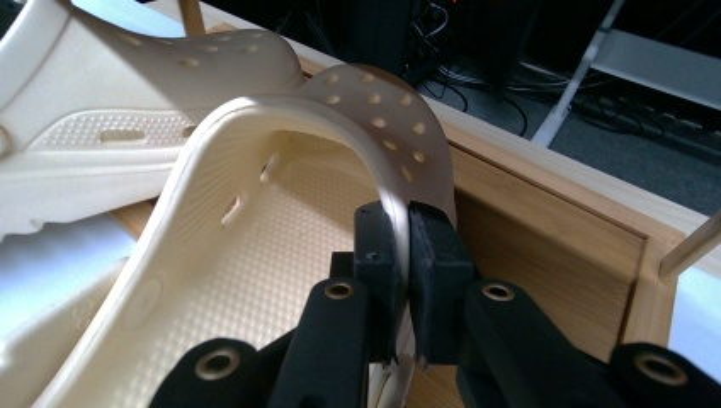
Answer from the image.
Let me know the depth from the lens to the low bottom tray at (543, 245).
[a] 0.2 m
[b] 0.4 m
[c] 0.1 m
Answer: a
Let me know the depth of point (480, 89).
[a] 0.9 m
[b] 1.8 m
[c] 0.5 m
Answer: b
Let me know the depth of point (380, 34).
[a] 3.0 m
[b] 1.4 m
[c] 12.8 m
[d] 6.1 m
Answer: b
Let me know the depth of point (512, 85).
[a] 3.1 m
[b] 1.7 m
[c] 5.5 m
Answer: b
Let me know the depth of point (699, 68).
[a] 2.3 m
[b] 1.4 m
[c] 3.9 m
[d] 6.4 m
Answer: b
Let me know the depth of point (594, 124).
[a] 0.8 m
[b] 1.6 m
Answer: b
